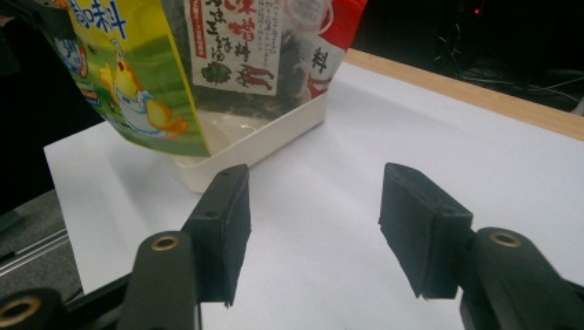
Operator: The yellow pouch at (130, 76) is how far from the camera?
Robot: 20.5 cm
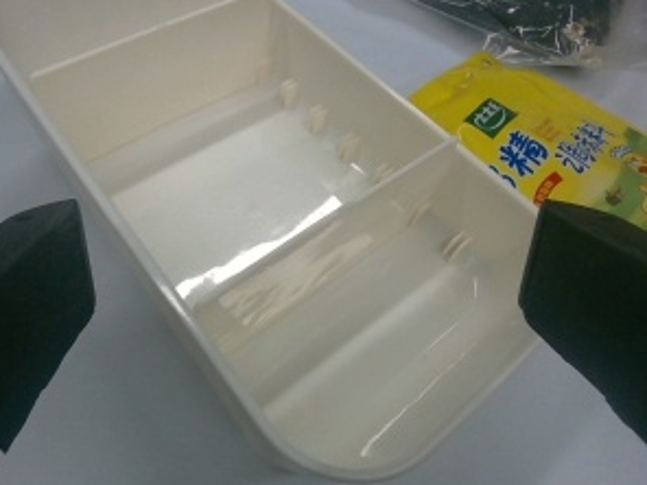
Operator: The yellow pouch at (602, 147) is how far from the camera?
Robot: 27.7 cm
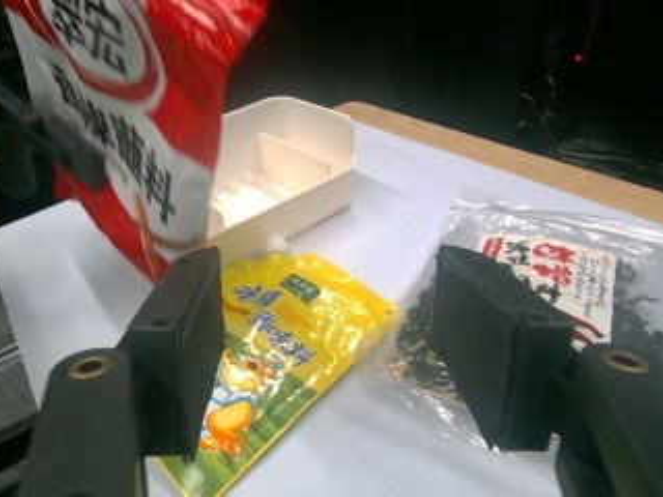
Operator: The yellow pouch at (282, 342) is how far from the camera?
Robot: 32.3 cm
